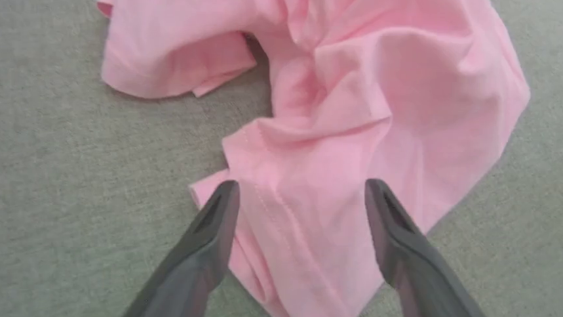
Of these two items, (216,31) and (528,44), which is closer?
(216,31)

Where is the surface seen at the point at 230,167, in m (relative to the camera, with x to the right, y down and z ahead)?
(-0.024, 0.004, 0.153)

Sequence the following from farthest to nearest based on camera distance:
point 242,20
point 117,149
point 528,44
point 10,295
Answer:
point 528,44 → point 242,20 → point 117,149 → point 10,295

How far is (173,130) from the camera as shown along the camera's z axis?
0.159 meters

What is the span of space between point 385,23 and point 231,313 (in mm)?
145

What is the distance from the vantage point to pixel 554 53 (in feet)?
0.858

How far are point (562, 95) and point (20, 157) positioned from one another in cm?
35.2

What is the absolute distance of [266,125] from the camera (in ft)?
0.522

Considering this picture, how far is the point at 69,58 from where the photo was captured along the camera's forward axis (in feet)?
0.549

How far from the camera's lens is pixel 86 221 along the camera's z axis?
130 millimetres

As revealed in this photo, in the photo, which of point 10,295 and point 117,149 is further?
point 117,149

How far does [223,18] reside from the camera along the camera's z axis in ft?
0.534

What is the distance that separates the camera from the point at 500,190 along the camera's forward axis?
0.629ft

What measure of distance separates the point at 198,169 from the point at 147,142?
2.7 centimetres

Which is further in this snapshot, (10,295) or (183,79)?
(183,79)

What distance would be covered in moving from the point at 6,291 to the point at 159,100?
10.1 centimetres

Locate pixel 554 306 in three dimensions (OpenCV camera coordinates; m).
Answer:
(0.144, 0.078, 0.160)

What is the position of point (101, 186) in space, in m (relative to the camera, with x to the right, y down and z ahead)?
(-0.077, 0.012, 0.138)

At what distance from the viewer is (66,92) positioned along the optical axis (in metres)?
0.157

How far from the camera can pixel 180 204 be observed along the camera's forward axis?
0.142 meters

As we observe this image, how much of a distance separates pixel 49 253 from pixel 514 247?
0.226m

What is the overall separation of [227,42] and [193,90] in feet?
0.113

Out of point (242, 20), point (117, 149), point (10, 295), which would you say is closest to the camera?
point (10, 295)
